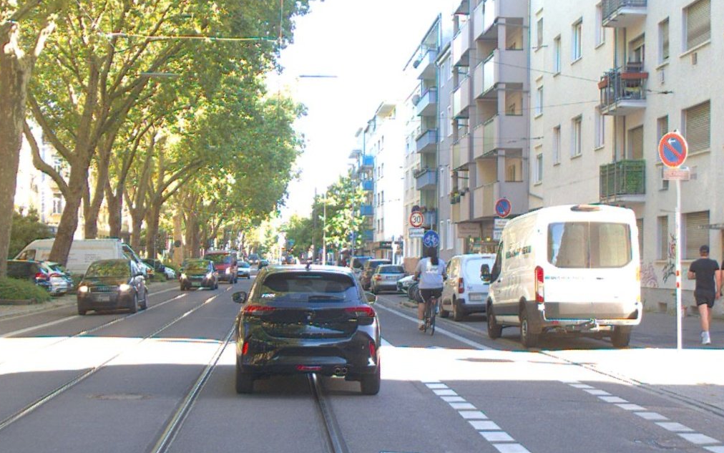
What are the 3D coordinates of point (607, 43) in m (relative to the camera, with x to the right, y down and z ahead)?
(8.19, -5.82, 39.01)

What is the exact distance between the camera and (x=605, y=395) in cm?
1375

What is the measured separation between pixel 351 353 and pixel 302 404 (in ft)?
2.70

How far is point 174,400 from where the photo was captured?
12.6 m

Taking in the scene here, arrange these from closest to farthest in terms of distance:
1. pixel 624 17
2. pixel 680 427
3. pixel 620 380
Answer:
pixel 680 427, pixel 620 380, pixel 624 17

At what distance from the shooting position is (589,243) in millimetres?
21200

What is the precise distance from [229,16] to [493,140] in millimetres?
19814

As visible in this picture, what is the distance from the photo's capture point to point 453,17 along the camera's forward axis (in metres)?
64.7

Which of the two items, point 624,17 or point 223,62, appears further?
point 223,62

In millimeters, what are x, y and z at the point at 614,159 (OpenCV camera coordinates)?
(8218, -2058, 37854)

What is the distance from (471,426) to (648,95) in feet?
85.3

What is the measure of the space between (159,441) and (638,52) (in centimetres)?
3037

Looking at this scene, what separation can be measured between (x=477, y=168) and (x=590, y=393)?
43.4 metres

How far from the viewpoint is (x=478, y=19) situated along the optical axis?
2217 inches

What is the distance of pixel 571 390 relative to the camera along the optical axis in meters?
14.2

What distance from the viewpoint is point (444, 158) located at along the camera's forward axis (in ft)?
249

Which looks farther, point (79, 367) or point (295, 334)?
point (79, 367)

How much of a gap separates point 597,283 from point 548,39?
2780 centimetres

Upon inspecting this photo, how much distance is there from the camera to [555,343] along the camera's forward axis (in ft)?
74.4

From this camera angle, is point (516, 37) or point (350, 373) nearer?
point (350, 373)

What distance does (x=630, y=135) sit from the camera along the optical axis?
37.4m

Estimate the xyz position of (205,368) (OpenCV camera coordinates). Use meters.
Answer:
(-2.23, 1.94, 16.37)

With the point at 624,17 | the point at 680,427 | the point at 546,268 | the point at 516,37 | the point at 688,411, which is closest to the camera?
the point at 680,427
